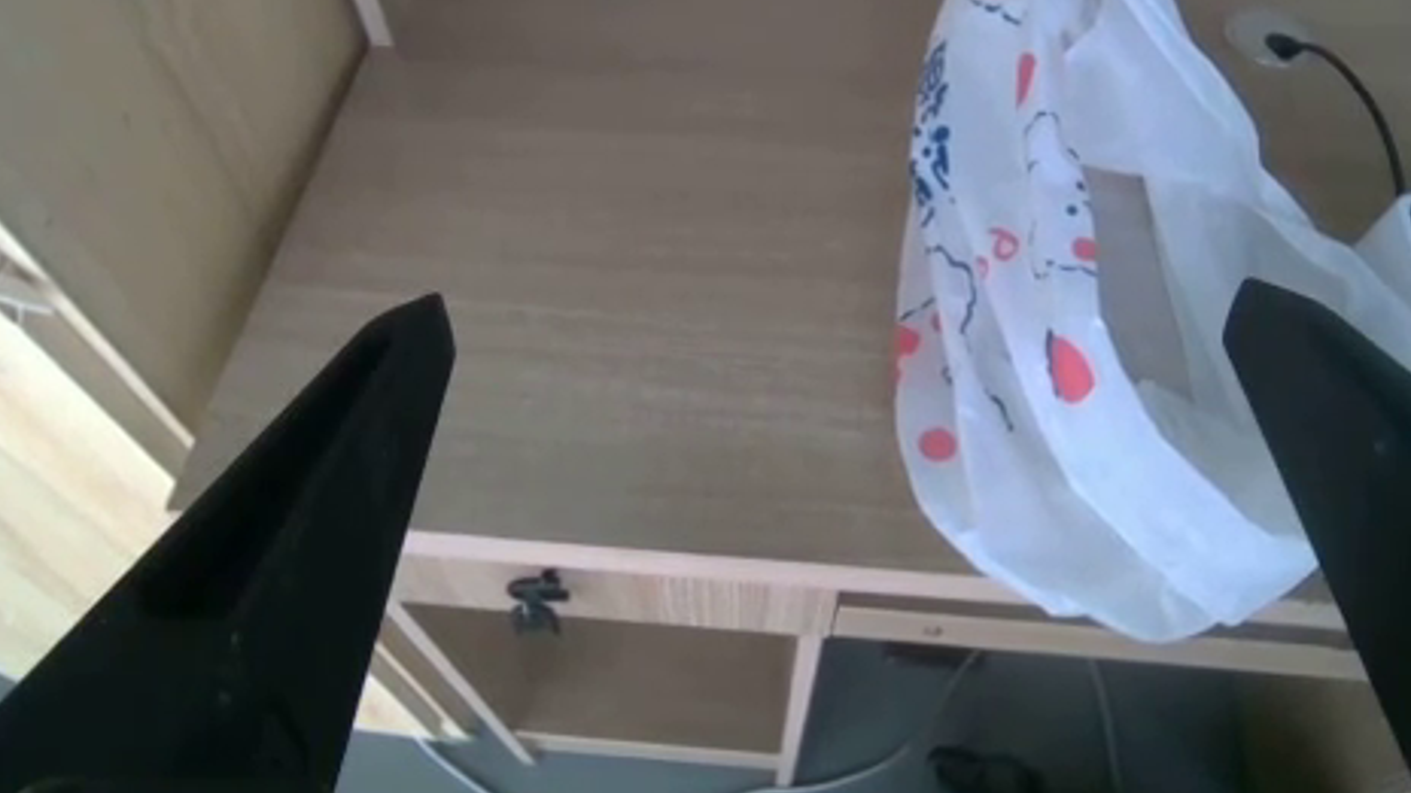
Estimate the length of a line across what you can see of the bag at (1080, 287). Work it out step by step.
Physical span ~ 27.4 cm
Edges: (924, 68), (1292, 586)
Span in the image = sqrt((1292 - 924)**2 + (586 - 68)**2) = 635 px
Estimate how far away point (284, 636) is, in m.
0.087
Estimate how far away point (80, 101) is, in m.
0.408
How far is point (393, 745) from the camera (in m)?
1.050
